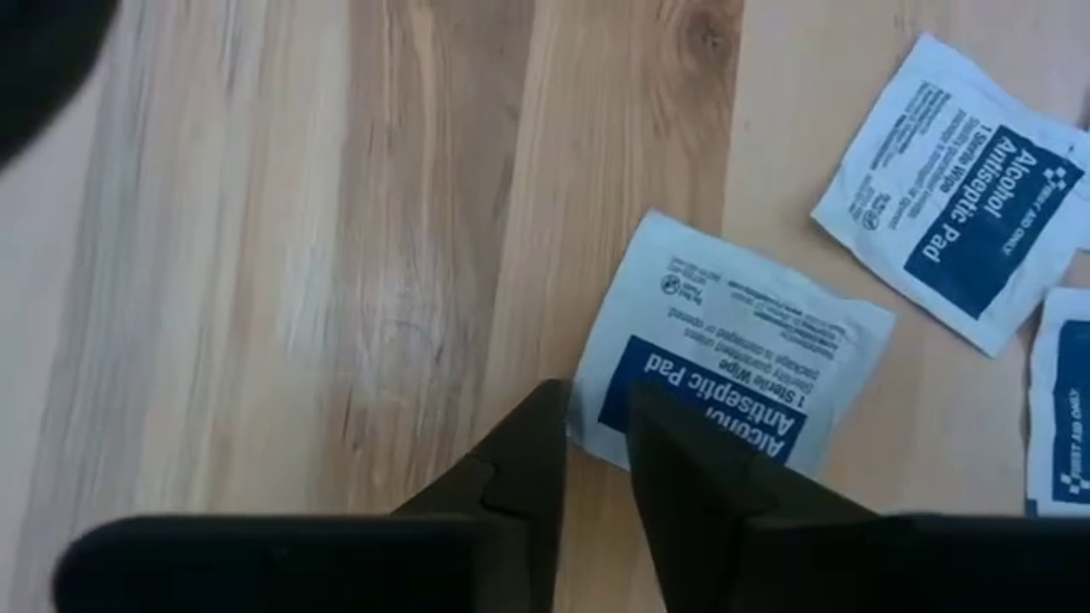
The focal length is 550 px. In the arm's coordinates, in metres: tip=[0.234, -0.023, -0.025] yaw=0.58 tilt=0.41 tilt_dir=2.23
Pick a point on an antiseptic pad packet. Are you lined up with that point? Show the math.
Antiseptic pad packet: pixel (733, 366)
Spot straight below the gripper: (599, 407)
Error right in the image ≈ 0.024 m
Error up in the image ≈ 0.009 m
Image right, in the arm's axes = (cos(yaw), sin(yaw)) = (cos(0.58), sin(0.58)) = (0.836, 0.548)
Image up, in the arm's axes = (-sin(yaw), cos(yaw)) = (-0.548, 0.836)
Move = error right * image right + error up * image up = 0.024 * (0.836, 0.548) + 0.009 * (-0.548, 0.836) = (0.015, 0.021) m
Target = tip + move = (0.234, -0.023) + (0.015, 0.021) = (0.249, -0.002) m
Distance to move = sqrt(0.015^2 + 0.021^2) = 0.026 m
Lined up (within 0.02 m)? 0.026 >= 0.02, so no
